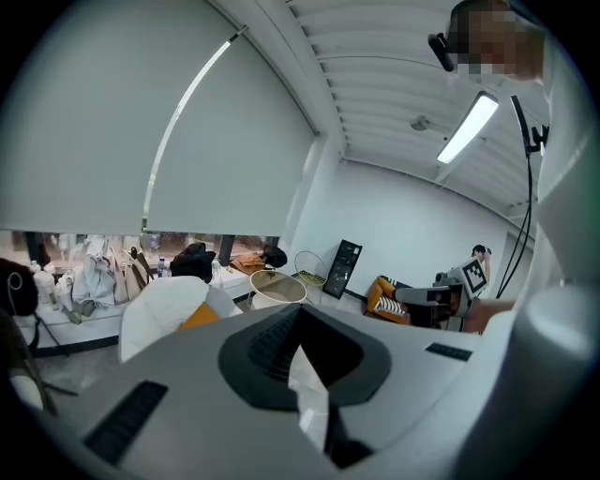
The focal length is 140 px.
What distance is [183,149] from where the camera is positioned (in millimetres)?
690

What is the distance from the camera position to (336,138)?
208.4 cm

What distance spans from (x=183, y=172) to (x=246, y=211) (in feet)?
2.357

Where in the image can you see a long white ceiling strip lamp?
(473, 126)

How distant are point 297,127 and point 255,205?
1.167 meters

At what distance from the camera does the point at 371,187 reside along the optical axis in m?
2.546

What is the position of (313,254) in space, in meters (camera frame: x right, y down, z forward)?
(0.331, 0.364, 2.990)

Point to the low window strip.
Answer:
[195,240]

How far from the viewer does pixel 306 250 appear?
9.283 ft

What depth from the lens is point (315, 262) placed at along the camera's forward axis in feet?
9.960

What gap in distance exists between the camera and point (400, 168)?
2129mm

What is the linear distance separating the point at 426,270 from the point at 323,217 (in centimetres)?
233.2

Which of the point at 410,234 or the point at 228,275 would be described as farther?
the point at 410,234

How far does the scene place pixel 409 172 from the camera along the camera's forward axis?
2.065m

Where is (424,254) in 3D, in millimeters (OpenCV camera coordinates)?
(2383, 321, 2135)

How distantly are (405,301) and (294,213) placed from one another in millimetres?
1998

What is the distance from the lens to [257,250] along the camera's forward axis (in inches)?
84.13

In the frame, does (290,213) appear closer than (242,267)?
No

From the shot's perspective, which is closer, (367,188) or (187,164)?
(187,164)
